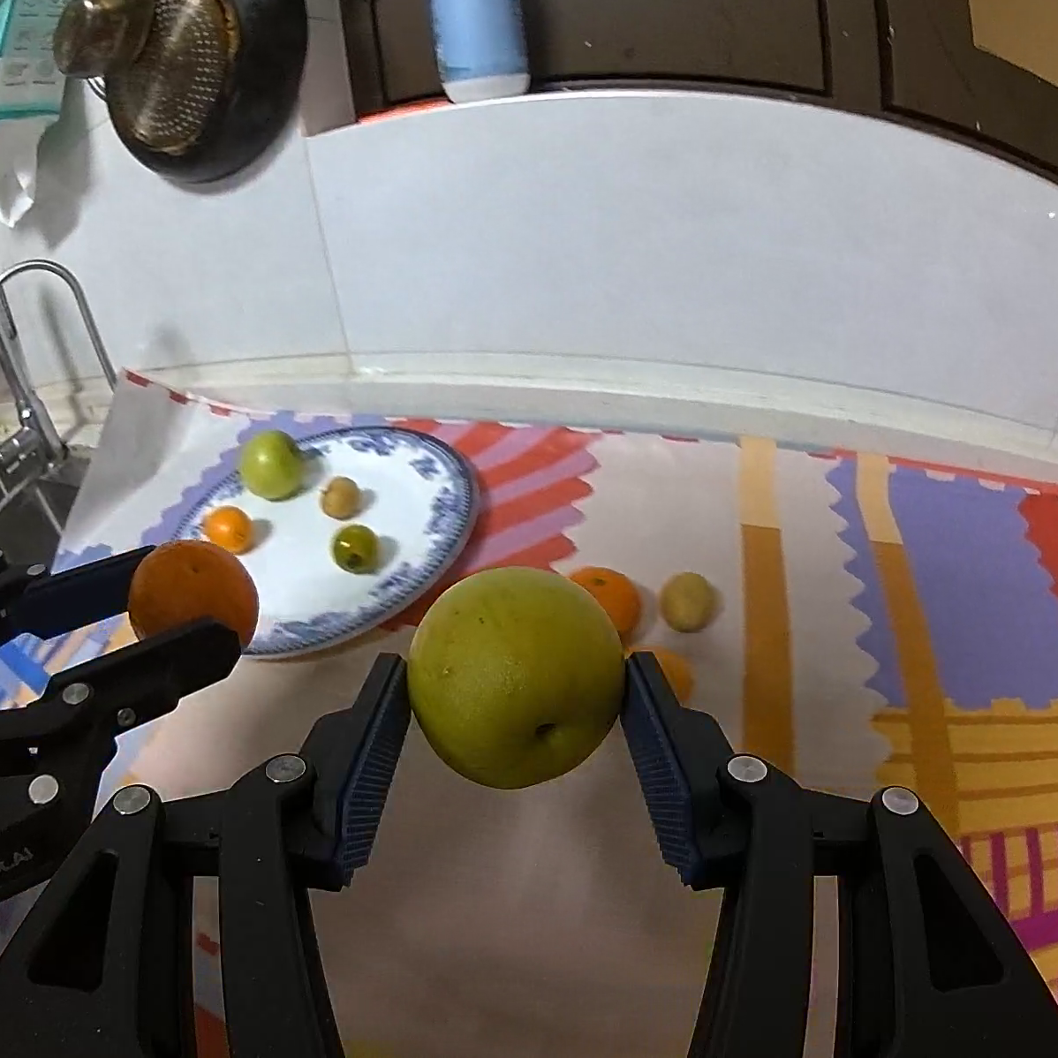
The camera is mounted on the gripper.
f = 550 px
gripper aperture needed for the big yellow-green fruit near (518, 688)? Measure in mm. Answer in a sentence.
=> To grasp the big yellow-green fruit near (518, 688), the gripper must open about 45mm.
Estimate the true distance between the big yellow-green fruit near (518, 688) and the plate near (419, 564). Measure in mm. Answer in a sentence.
=> The big yellow-green fruit near (518, 688) and the plate are 203mm apart.
Give me the depth of the brown fruit near (340, 495). Measure in mm. Answer in a sentence.
=> Relative to the camera, the brown fruit near (340, 495) sits at a depth of 334mm.
Could you tell me how far apart the colourful mat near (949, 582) and the brown fruit near (340, 495) really are? Measure in mm. Answer in a sentence.
=> Going straight from the colourful mat to the brown fruit near (340, 495) covers 386mm.
Could you check which is nearer to the camera, the colourful mat or the green apple? Answer in a sentence.
=> Comparing the colourful mat and the green apple, the smaller distance from the camera belongs to the colourful mat.
Which one is farther, camera-wise: the small green fruit near (355, 548) or the big yellow-green fruit near (518, 688)? Answer in a sentence.
=> For the small green fruit near (355, 548) versus the big yellow-green fruit near (518, 688), the deeper object is the small green fruit.
